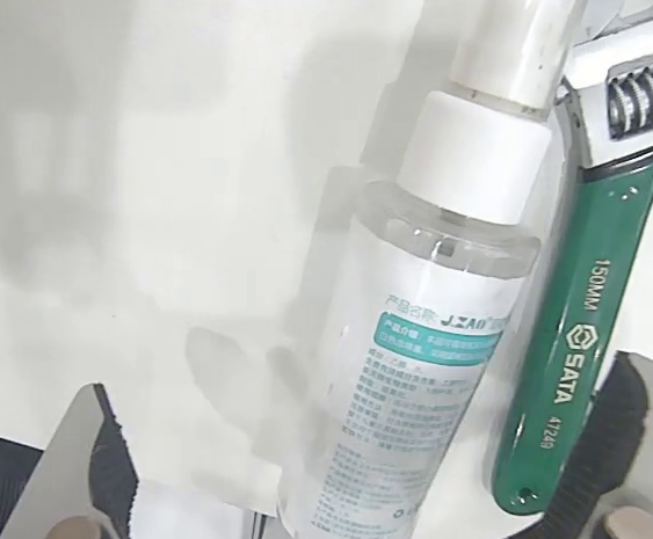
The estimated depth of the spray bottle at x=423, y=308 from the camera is 4 inches.
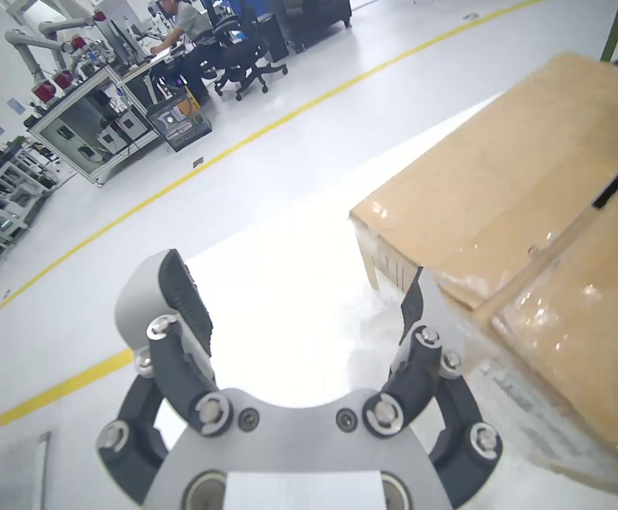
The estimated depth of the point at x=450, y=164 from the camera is 7 inches.
